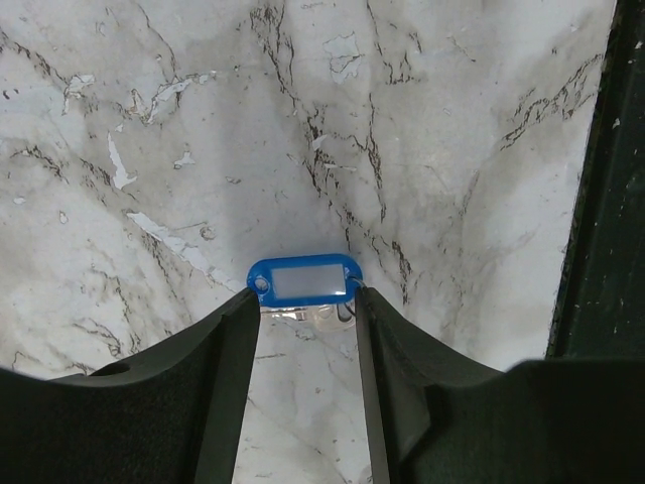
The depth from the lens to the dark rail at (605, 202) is 151 mm.
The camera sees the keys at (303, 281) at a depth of 162 mm.
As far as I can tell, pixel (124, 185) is 152 mm from the camera.
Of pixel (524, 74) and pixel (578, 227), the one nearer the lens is pixel (524, 74).
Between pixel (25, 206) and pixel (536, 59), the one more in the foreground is pixel (536, 59).
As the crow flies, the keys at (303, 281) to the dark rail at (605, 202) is 122 mm.
